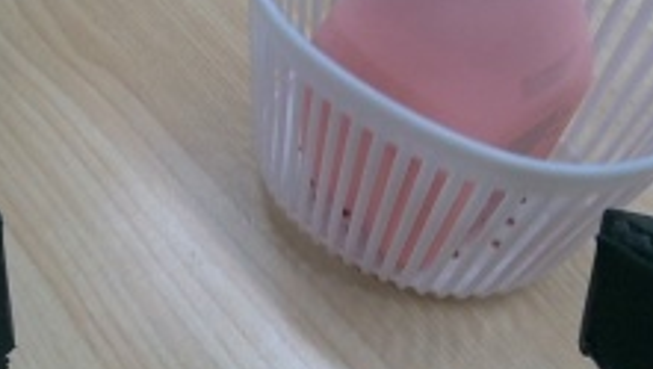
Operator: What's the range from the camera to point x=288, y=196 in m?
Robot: 0.222 m
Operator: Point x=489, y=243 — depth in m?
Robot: 0.184 m
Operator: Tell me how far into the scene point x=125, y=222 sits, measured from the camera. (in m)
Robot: 0.239 m
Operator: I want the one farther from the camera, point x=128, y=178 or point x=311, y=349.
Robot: point x=128, y=178
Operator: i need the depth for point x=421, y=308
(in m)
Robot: 0.228 m
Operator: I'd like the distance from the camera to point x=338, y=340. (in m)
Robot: 0.219 m
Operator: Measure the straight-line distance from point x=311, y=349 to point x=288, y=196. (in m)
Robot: 0.052 m
